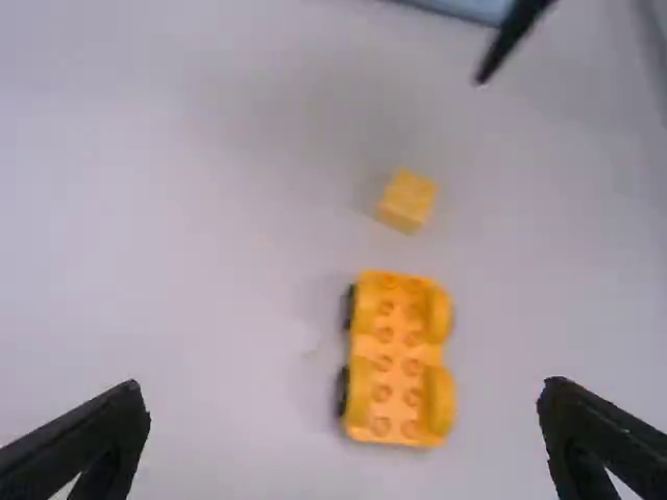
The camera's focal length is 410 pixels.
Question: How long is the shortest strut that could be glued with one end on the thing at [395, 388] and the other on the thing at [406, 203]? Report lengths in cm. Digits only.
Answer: 4.4

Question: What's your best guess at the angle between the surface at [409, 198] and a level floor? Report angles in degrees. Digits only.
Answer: 3

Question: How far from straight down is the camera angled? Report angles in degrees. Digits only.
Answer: 29

